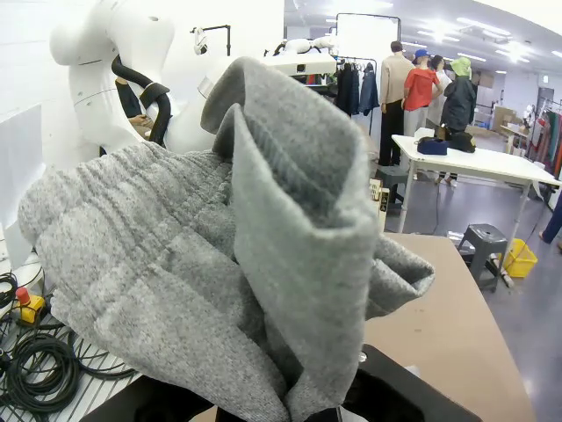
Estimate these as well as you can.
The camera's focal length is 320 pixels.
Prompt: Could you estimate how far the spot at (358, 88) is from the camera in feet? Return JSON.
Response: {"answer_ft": 12.6}

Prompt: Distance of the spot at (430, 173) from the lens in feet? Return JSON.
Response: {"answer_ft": 13.0}

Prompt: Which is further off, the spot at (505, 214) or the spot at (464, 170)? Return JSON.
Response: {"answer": "spot at (505, 214)"}

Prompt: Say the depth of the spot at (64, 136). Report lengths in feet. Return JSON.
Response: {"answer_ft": 8.6}

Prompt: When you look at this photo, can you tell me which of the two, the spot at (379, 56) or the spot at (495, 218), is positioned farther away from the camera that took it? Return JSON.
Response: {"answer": "spot at (379, 56)"}

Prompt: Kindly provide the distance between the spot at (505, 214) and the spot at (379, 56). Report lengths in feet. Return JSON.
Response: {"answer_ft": 8.7}

